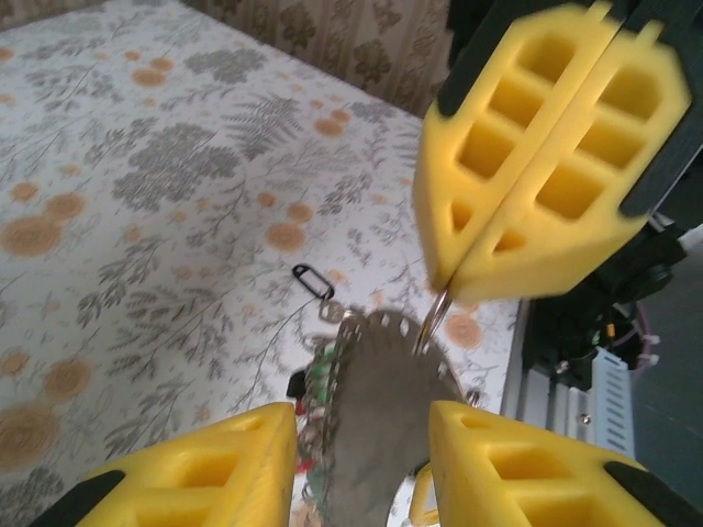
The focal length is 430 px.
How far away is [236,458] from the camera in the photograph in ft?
0.231

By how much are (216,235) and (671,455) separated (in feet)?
1.582

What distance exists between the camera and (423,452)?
5.15 inches

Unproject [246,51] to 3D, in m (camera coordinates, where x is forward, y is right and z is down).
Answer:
(0.657, -0.168, -0.329)

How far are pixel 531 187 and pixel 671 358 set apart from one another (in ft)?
1.729

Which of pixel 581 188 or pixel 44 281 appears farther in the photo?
pixel 44 281

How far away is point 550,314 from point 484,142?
0.414 metres

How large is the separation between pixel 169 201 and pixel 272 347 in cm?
19.0

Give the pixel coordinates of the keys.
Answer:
(385, 379)

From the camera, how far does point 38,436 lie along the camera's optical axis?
275 millimetres

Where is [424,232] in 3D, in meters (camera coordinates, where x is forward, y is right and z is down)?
(0.099, 0.016, -0.007)

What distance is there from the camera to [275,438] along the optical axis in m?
0.074

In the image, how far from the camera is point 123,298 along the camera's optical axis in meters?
0.350

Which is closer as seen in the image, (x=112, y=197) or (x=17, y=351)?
(x=17, y=351)

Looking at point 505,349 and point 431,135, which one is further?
point 505,349

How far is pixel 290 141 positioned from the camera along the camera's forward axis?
544 mm

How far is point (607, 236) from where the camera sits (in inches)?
3.27

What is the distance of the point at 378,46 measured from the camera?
68.4cm
